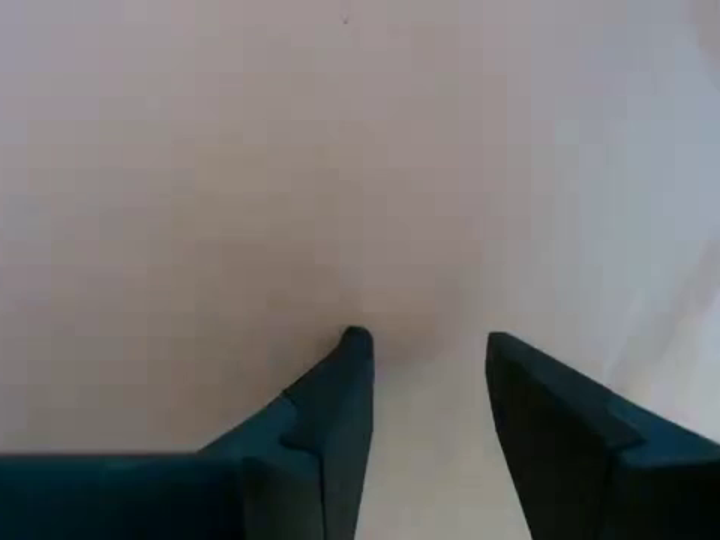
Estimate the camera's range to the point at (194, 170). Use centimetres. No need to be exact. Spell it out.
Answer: Nine centimetres.
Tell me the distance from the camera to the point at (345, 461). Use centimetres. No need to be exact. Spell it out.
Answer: Seven centimetres.
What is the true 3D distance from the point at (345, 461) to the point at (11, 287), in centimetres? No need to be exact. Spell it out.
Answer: Six centimetres.
